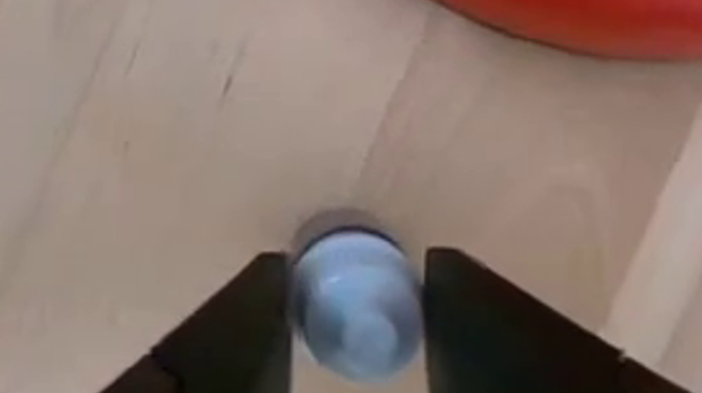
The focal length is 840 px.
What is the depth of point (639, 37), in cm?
11.8
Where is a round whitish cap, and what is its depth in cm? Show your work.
Position in the image: (351, 270)
Endpoints: (357, 229), (357, 378)
Size in pixels = 378 - 229 = 149 px
Real size: about 1.9 cm
Distance = focal length * real size / size in pixels = 840 * 1.9 / 149 = 10.7 cm
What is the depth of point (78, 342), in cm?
12.9
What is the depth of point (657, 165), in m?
0.133
